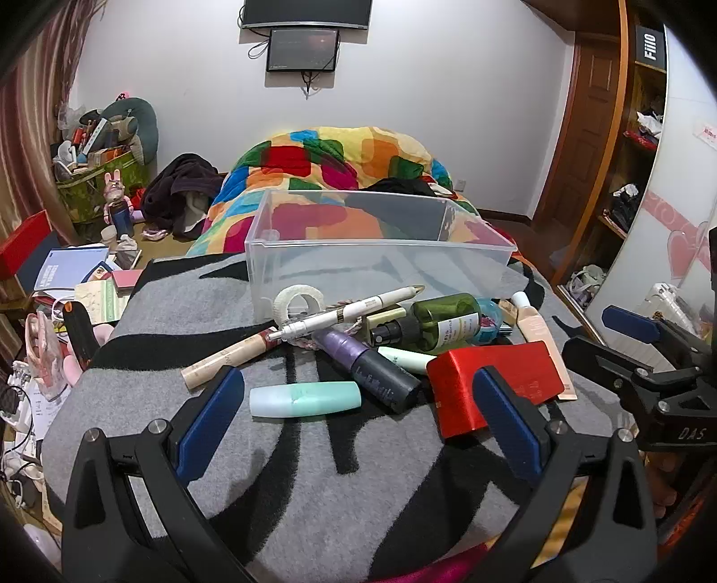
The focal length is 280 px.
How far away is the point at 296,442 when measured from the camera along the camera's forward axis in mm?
145

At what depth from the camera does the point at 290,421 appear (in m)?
0.16

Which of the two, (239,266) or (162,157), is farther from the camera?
(162,157)

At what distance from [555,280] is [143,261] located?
197.1 centimetres

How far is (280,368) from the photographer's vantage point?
7.59 inches

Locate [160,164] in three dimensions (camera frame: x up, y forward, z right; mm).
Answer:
(842, 1362, -1345)

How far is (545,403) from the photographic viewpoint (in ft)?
0.58

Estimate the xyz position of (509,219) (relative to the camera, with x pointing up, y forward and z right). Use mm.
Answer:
(650, 2255, 1413)

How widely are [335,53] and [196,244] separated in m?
1.41

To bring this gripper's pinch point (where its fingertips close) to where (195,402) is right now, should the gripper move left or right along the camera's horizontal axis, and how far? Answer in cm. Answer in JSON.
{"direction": "left", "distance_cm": 5.5}

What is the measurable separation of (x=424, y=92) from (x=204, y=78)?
1.41 metres

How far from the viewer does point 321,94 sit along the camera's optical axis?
137.0 centimetres

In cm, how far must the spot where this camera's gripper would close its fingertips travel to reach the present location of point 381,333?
7.4

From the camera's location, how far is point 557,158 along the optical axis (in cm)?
170.1

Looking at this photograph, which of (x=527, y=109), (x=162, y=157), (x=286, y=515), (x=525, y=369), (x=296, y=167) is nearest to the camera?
(x=286, y=515)

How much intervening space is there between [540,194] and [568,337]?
2451 mm

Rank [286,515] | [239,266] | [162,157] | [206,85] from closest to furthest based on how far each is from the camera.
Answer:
[286,515] → [239,266] → [206,85] → [162,157]

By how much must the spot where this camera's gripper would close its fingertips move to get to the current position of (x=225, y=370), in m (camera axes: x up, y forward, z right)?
(0.003, -0.034, -0.053)

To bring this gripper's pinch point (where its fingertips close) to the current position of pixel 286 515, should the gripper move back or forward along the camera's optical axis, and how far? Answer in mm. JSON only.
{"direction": "back", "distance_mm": 26}

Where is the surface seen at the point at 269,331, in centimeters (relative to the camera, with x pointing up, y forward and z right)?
(-3.2, 20.3, -6.9)

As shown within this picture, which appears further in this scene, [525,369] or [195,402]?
[525,369]

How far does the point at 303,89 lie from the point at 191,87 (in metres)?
0.73

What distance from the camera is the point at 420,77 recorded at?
4.478ft

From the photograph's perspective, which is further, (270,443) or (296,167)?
(296,167)

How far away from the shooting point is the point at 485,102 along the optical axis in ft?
4.96

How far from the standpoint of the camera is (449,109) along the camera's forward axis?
1.54 metres

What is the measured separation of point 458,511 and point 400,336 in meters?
0.13
